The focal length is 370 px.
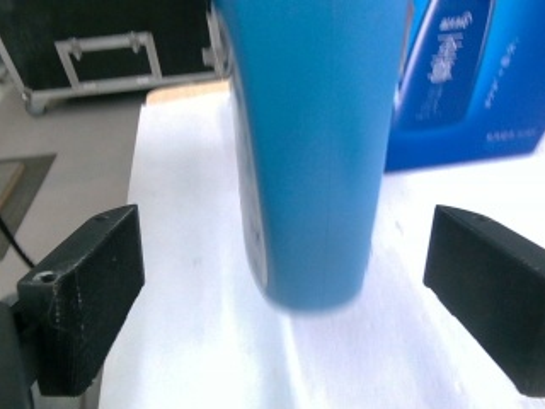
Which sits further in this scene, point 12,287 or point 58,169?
point 58,169

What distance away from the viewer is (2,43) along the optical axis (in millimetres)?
1688

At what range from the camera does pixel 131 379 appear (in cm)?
21.0

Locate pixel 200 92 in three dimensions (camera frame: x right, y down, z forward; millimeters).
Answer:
(-97, -149, 489)

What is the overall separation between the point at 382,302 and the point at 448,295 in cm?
15.8

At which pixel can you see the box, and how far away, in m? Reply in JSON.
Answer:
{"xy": [503, 77], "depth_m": 0.300}

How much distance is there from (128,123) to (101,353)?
6.104ft

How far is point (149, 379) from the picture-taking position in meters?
0.210

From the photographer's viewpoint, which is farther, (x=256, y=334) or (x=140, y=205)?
(x=140, y=205)

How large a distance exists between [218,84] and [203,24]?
4.847ft

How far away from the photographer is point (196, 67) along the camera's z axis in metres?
1.905

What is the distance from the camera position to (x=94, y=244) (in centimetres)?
7.4

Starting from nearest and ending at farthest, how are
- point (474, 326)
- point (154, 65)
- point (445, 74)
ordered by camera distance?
point (474, 326) < point (445, 74) < point (154, 65)

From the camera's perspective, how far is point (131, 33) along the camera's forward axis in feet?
5.737

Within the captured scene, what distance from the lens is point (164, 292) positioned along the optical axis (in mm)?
255

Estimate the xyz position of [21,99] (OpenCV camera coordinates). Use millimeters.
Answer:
(-1439, -601, 2021)

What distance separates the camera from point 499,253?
7.8 cm

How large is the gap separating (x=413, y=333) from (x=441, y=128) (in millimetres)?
180
